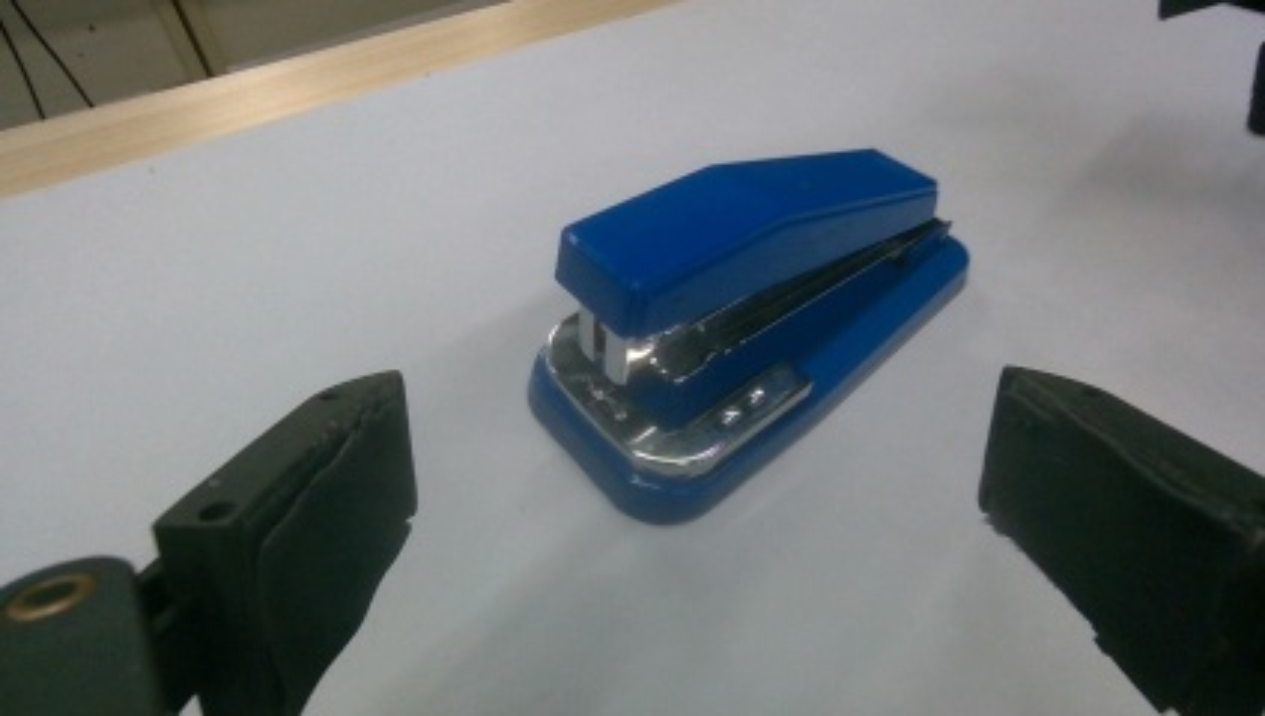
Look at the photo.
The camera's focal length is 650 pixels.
Side to side, the width of the blue top cover at (x=750, y=222) is about 28 mm.
Measured from the camera, the blue top cover at (x=750, y=222) is 128 mm away.
The z-distance from the camera to the glossy blue plastic stapler at (x=756, y=275) is 136 mm.
